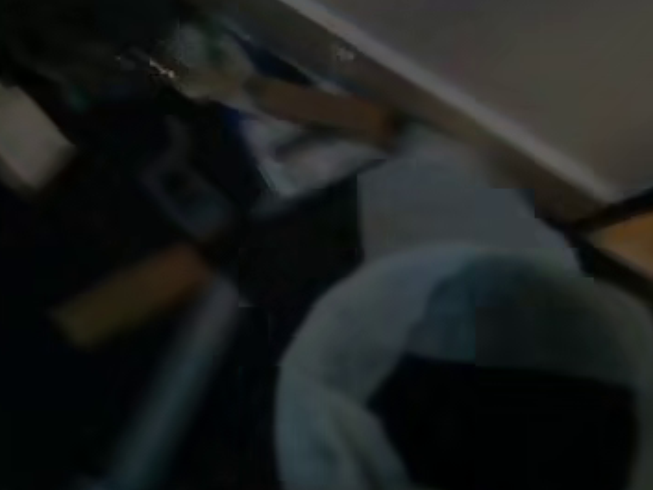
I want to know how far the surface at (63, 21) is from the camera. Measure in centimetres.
The camera is 57.9 cm from the surface at (63, 21).
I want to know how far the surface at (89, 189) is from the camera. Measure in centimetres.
The camera is 62.6 cm from the surface at (89, 189).
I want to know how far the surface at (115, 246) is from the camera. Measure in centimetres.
The camera is 62.8 cm from the surface at (115, 246).
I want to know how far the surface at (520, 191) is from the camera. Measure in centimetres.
The camera is 76.7 cm from the surface at (520, 191).
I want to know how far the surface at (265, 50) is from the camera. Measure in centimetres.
The camera is 69.7 cm from the surface at (265, 50).
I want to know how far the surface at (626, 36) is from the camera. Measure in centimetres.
The camera is 53.8 cm from the surface at (626, 36).
